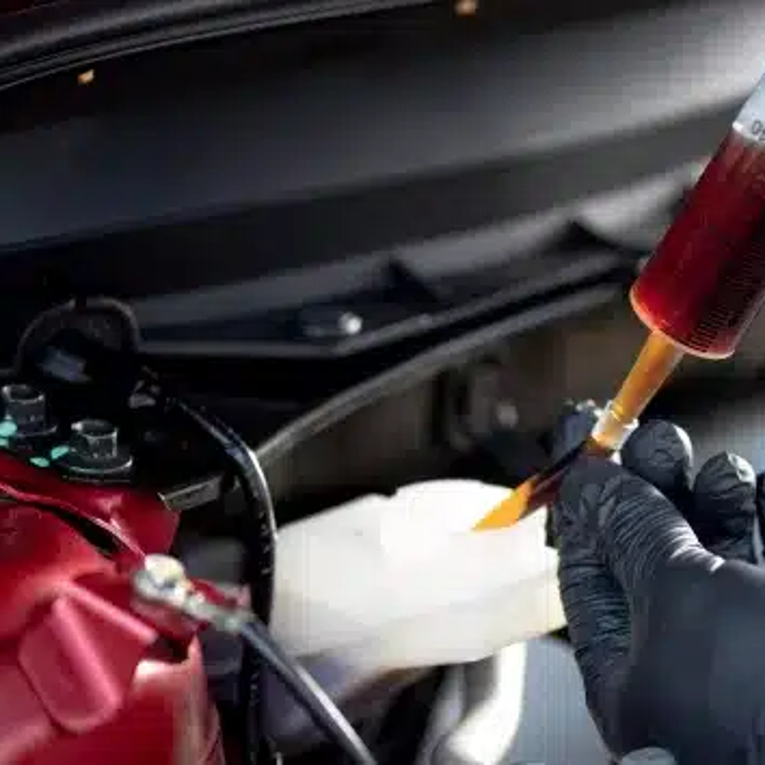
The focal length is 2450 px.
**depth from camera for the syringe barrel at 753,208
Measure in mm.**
~671 millimetres

